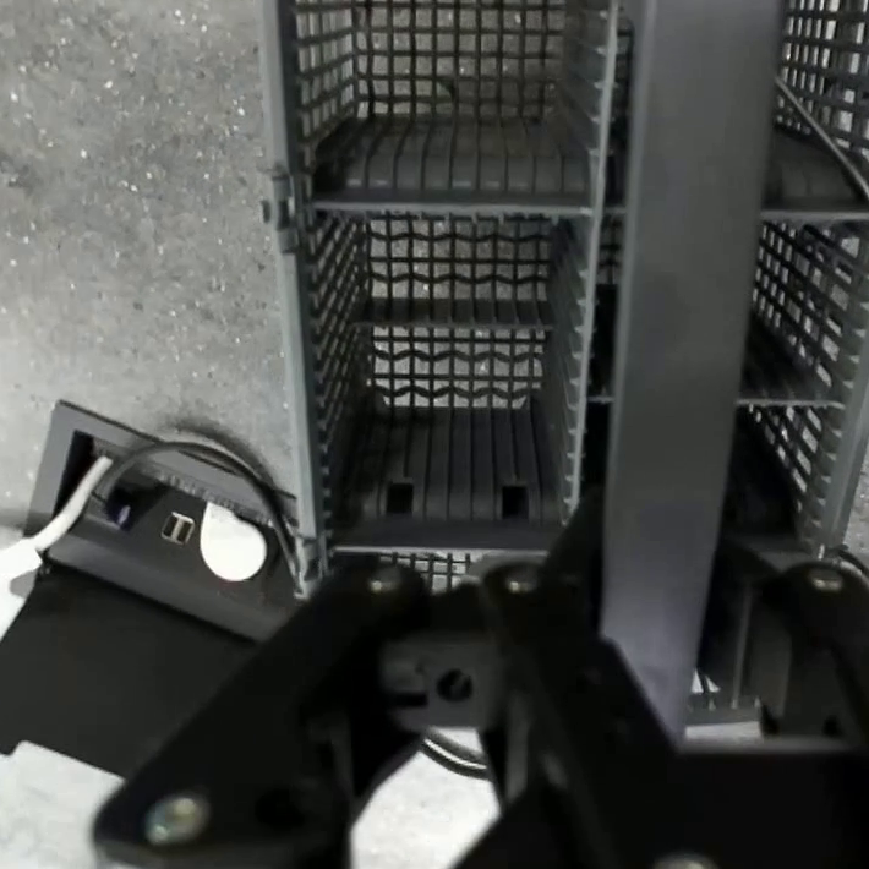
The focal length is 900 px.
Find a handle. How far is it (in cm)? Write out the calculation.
Position in the image: (683, 305)
Edge pixels: (616, 360), (740, 368)
Span in pixels = sqrt((740 - 616)^2 + (368 - 360)^2) = 124 px
True span: about 1.8 cm
Depth = focal length * true span / span in pixels = 900 * 1.8 / 124 = 13.1 cm
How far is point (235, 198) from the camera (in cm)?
40.8
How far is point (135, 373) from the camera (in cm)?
45.1
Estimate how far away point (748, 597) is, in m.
0.147
